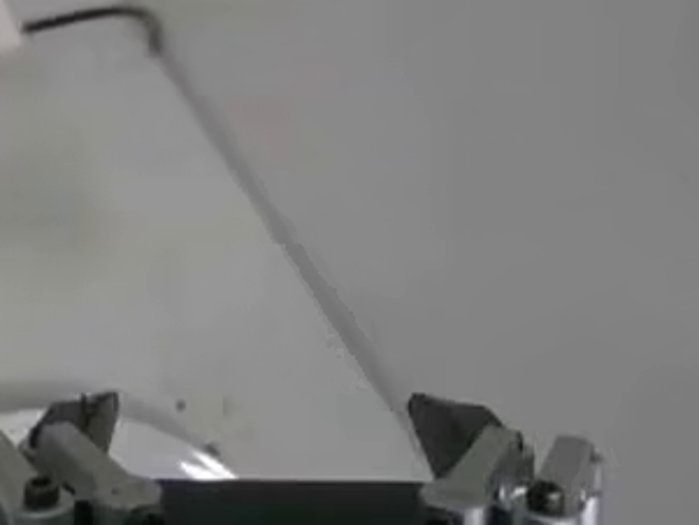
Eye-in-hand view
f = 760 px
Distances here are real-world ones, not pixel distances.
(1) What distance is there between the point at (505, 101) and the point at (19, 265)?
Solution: 287 millimeters
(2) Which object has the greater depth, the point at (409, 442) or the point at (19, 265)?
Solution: the point at (409, 442)
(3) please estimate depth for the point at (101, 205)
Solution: 437 millimeters
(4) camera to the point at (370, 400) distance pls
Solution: 510 millimeters
